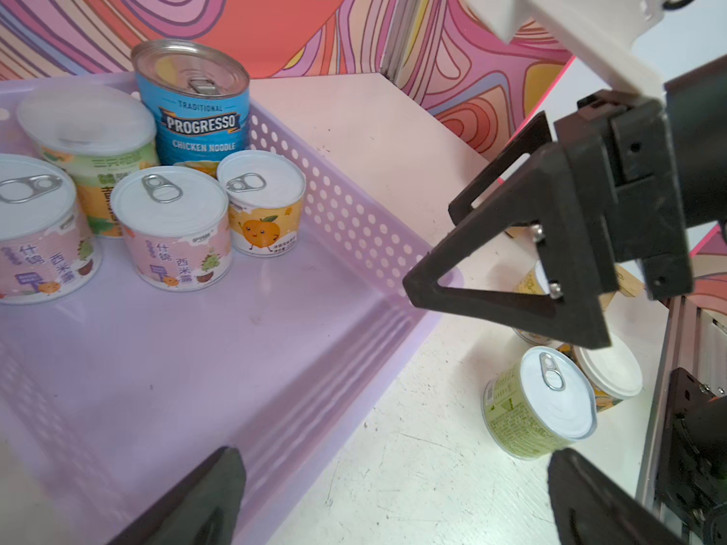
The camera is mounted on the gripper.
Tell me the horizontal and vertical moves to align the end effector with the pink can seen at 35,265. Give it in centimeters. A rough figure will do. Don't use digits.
Twenty-three centimetres left / zero centimetres up
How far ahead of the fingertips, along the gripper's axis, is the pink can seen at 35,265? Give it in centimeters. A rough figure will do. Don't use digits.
Thirteen centimetres
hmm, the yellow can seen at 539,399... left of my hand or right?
Right
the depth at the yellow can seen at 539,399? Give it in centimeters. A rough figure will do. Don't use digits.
Twenty-five centimetres
